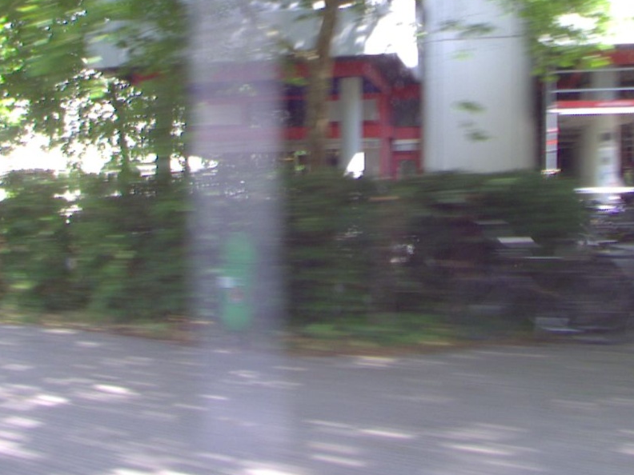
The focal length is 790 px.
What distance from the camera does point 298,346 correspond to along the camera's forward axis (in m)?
7.62

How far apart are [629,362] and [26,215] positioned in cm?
839

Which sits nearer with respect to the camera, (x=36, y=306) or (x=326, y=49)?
(x=36, y=306)

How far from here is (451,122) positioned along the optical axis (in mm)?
25474

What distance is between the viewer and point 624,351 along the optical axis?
7319 mm

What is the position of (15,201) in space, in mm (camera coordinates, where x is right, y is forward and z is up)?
(-4309, 11192, 496)

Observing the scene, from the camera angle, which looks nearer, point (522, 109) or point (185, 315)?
point (185, 315)

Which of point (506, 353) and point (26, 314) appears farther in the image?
point (26, 314)

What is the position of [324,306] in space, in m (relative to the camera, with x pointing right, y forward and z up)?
(0.08, 8.52, -0.72)

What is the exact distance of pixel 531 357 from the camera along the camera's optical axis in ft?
23.3

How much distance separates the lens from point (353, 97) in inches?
905

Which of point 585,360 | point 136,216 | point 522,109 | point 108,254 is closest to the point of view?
point 585,360

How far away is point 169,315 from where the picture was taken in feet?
30.1

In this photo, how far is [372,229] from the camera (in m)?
8.06

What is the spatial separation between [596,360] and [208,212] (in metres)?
4.50

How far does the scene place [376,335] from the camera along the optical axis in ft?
25.5

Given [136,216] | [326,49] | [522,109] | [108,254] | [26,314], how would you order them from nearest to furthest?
[108,254]
[26,314]
[136,216]
[326,49]
[522,109]

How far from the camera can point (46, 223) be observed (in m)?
10.1

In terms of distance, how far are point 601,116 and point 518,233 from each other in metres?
14.7

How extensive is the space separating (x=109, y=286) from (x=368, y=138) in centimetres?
1767

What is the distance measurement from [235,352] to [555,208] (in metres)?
3.57

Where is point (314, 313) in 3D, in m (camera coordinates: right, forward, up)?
(-0.02, 8.47, -0.79)

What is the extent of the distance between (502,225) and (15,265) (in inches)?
270
